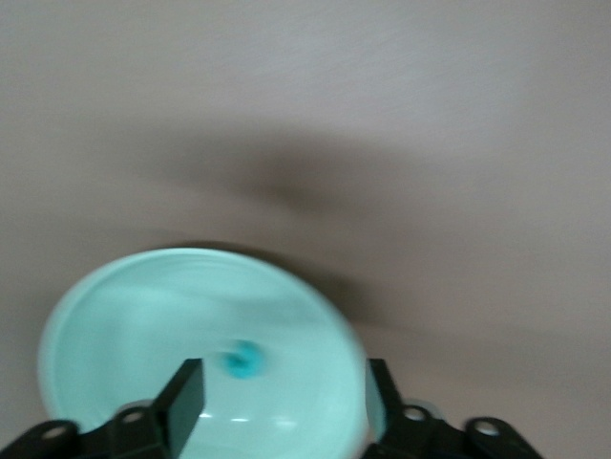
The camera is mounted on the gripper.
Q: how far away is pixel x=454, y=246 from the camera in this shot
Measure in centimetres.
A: approximately 21.9 cm
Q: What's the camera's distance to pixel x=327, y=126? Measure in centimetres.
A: approximately 20.0 cm
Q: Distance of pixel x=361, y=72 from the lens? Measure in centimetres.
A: approximately 19.1 cm
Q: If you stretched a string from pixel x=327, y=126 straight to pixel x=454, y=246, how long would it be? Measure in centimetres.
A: approximately 10.2 cm
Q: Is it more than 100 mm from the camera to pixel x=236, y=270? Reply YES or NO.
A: YES
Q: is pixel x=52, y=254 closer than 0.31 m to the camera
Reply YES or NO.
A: YES
